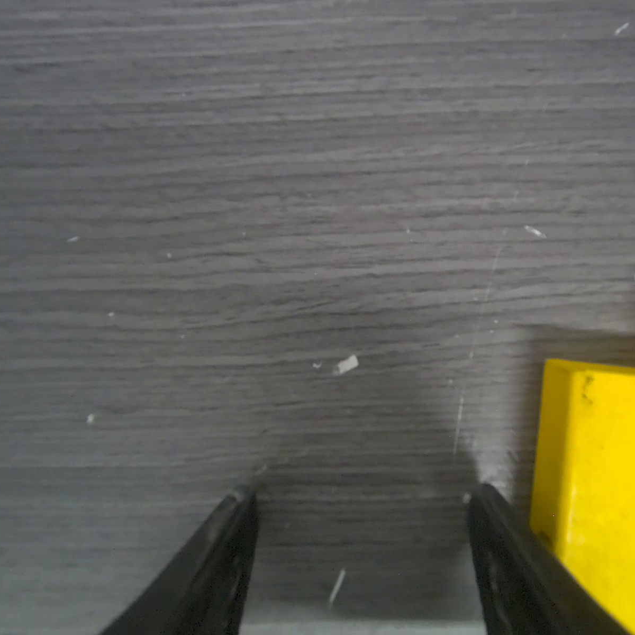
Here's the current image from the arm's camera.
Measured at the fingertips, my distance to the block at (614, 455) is 2.5 inches.
